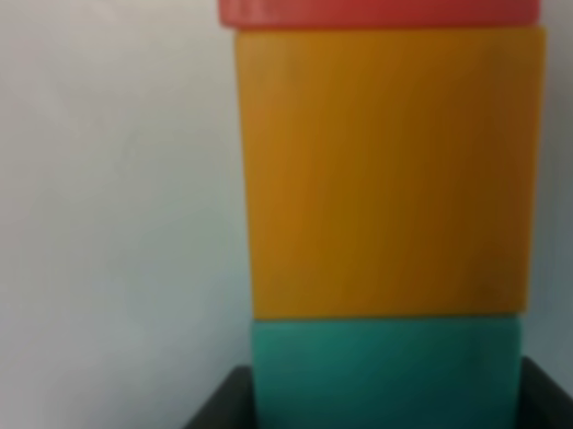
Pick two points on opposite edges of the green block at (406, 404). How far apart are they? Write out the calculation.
Actual size: about 4.5 cm
Edges: (255, 404), (516, 404)
Size in the image = 516 - 255 = 261 px
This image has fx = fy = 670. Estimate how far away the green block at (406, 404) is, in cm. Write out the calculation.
Distance = focal length * actual size / size in the image = 670 * 4.5 / 261 = 11.6 cm
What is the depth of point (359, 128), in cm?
10.3
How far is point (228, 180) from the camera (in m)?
0.125
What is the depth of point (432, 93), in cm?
10.2
